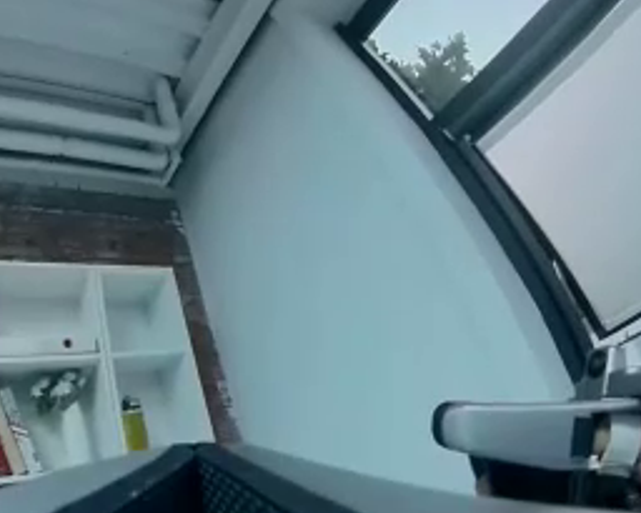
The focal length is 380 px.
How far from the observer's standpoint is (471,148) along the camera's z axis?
1223mm

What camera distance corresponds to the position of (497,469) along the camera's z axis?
0.674ft

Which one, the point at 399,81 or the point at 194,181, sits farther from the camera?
the point at 194,181

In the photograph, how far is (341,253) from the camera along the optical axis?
1.257 metres

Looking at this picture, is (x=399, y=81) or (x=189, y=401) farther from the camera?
(x=399, y=81)

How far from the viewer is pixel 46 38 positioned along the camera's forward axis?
46.52 inches

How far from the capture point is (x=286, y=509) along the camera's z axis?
7.2 centimetres

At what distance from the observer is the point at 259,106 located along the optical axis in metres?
1.538

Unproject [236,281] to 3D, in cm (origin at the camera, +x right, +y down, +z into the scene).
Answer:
(-34.8, 10.7, 158.0)

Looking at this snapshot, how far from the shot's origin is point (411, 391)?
1.077 metres

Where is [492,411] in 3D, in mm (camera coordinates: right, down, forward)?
(88, 74, 186)

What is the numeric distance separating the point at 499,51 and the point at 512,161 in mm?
340

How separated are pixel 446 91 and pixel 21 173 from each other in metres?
1.776

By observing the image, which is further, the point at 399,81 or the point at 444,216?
the point at 399,81

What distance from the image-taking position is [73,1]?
3.719ft

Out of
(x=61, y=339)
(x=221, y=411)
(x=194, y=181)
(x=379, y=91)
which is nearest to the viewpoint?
(x=61, y=339)

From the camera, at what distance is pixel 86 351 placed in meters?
0.923

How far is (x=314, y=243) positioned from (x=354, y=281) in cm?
20.5

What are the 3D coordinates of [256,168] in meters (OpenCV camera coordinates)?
(-0.250, -0.364, 1.537)

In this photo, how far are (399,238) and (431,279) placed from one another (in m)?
0.148

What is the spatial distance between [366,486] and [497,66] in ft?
4.444

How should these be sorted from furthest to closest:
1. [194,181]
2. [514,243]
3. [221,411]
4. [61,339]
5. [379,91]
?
[194,181], [221,411], [379,91], [514,243], [61,339]

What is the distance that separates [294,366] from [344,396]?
23.0 centimetres
